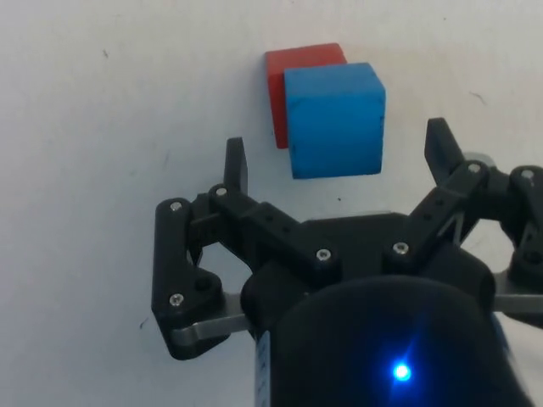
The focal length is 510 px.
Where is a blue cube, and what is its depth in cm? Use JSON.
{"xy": [336, 102], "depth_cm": 24.0}
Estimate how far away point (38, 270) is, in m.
0.441
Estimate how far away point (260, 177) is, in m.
0.395
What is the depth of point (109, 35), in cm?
33.6
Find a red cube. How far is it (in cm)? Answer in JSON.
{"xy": [325, 54], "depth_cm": 31.9}
